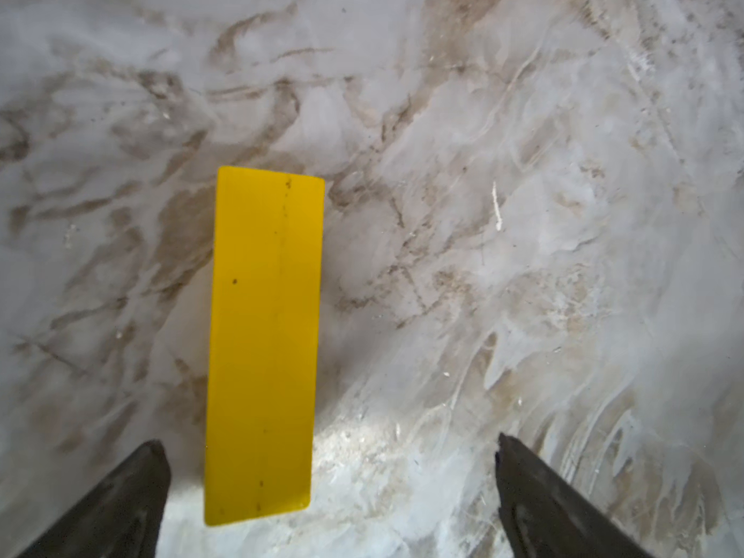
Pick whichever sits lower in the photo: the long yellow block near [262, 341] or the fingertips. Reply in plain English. In the photo, the fingertips appear lower than the long yellow block near [262, 341].
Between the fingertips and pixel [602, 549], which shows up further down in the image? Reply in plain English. In the image, pixel [602, 549] appears further down.
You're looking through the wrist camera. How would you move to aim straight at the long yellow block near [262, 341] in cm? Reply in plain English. I'd say 1.8 centimeters to the left and 2.4 centimeters up.
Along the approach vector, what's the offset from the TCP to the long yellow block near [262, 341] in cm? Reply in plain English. 1.5 centimeters in the pointing direction.
